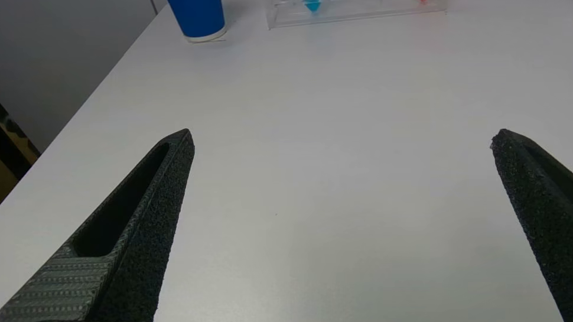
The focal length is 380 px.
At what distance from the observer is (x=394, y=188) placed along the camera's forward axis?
27.7cm

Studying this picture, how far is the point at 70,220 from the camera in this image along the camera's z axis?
0.31m

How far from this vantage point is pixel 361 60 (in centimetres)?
41.9

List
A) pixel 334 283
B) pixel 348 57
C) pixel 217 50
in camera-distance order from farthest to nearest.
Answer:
pixel 217 50 → pixel 348 57 → pixel 334 283

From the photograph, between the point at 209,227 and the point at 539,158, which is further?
the point at 209,227

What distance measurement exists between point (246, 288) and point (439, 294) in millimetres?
116

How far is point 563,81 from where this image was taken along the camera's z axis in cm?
33.4

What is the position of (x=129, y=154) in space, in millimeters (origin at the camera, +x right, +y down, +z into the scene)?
(-144, -6, 361)

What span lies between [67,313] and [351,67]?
38.4 centimetres

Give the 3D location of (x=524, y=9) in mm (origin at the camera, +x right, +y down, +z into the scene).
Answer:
(299, -190, 450)

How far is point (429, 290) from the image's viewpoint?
21.7 centimetres

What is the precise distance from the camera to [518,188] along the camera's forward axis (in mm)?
101

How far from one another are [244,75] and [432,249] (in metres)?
0.29

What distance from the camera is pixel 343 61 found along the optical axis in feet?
1.39

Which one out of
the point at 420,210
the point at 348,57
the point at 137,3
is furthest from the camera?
the point at 137,3

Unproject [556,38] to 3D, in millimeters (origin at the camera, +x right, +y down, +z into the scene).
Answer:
(296, -135, 391)

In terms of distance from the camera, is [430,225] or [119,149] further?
[119,149]

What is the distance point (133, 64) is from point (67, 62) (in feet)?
1.31

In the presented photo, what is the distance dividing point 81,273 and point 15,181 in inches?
42.36

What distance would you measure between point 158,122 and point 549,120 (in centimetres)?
35.9

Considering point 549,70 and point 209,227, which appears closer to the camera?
point 209,227

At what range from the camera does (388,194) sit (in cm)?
27.3

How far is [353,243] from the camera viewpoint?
25.0 centimetres
